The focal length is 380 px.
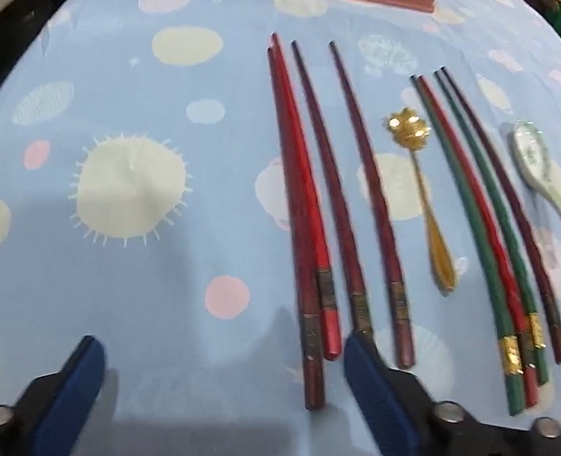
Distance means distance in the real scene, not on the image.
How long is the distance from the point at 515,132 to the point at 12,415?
0.323m

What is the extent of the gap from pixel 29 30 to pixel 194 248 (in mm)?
543

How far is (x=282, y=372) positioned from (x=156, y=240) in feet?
0.273

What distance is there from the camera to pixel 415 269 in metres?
0.180

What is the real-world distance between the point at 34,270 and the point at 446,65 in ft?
1.095

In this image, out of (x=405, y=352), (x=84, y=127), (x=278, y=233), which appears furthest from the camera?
(x=84, y=127)

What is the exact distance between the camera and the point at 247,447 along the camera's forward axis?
0.130m

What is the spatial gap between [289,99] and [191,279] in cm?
13.1

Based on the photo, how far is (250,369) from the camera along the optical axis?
14.6 cm

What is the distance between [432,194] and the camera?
20.8 cm

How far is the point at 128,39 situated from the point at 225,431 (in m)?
0.274

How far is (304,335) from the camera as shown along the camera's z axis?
15.5 cm

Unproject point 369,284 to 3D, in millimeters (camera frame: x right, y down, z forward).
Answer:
(42, 26, 173)

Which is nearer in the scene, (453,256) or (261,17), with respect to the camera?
(453,256)

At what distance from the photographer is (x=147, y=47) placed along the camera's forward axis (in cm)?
24.8

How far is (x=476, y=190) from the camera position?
0.694 ft

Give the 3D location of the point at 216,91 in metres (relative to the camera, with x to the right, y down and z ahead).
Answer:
(-0.039, -0.087, 0.227)

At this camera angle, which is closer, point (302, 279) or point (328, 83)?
point (302, 279)

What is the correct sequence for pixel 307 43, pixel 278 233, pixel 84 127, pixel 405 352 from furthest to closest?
pixel 307 43, pixel 84 127, pixel 278 233, pixel 405 352

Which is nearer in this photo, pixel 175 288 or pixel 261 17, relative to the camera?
pixel 175 288

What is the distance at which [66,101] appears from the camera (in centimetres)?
21.2

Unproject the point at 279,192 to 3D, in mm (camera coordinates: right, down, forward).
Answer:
(0, -18, 193)

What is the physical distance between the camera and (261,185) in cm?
19.4
